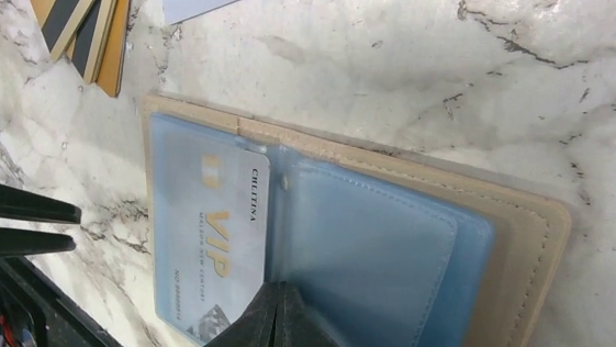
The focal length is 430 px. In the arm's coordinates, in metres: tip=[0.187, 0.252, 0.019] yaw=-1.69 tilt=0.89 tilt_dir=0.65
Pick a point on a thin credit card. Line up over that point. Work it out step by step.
Thin credit card: pixel (211, 183)
Going straight down, the gripper lands at: (294, 286)
Gap right in the image ≈ -0.028 m
Gap up in the image ≈ 0.036 m
Image right, in the arm's axes = (cos(yaw), sin(yaw)) = (cos(-1.69), sin(-1.69)) = (-0.119, -0.993)
Image up, in the arm's axes = (-sin(yaw), cos(yaw)) = (0.993, -0.119)
Move = gap right × image right + gap up × image up = -0.028 × (-0.119, -0.993) + 0.036 × (0.993, -0.119) = (0.039, 0.024) m
Goal = tip + move = (0.187, 0.252) + (0.039, 0.024) = (0.226, 0.276) m
Distance to move = √(0.039² + 0.024²) = 0.046 m
Already lined up (within 0.02 m)? 0.046 ≥ 0.02, so no
